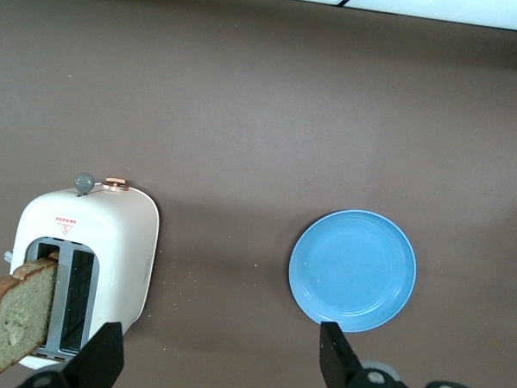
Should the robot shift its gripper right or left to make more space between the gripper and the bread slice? right
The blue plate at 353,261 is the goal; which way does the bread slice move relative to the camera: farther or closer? farther
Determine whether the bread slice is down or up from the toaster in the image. down
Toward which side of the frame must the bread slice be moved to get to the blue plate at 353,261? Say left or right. right
